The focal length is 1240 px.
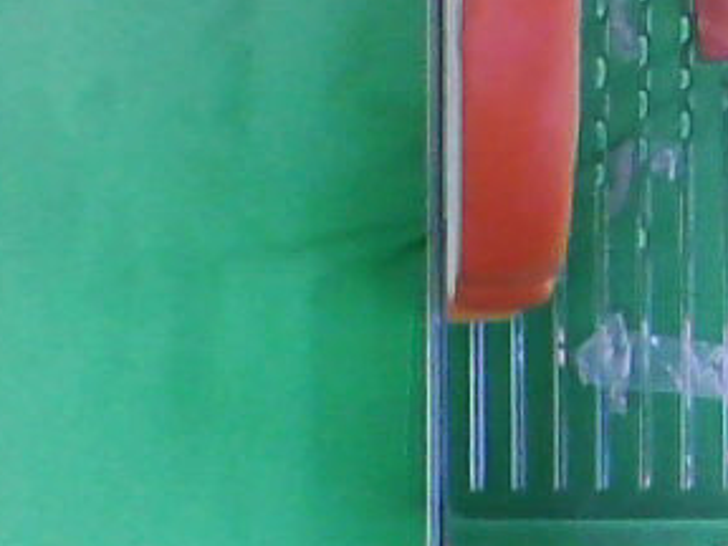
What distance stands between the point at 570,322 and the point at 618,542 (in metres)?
0.059

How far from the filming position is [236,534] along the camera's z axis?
32.5cm

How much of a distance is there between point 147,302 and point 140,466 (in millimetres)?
43

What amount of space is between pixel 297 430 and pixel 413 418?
31mm

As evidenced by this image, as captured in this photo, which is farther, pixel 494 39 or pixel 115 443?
pixel 115 443

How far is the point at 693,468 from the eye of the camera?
33.3cm

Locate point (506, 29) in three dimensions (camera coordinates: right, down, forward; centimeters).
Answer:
(2.3, -3.9, 20.3)

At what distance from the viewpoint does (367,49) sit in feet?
1.094

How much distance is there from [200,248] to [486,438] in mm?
91

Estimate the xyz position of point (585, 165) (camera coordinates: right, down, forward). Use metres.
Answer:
(0.058, -0.028, 0.335)

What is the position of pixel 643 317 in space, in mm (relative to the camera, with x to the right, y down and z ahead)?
(73, 12, 333)

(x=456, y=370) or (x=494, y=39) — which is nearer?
(x=494, y=39)

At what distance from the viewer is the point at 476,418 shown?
33.0 centimetres

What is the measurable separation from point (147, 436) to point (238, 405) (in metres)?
0.025

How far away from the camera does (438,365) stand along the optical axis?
1.068 ft

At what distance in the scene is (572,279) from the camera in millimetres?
333

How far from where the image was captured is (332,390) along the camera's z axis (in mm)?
329

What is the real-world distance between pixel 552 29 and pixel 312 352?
14.6 centimetres

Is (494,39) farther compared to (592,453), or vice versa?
(592,453)

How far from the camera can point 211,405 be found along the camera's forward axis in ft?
1.070

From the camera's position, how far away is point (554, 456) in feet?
1.085
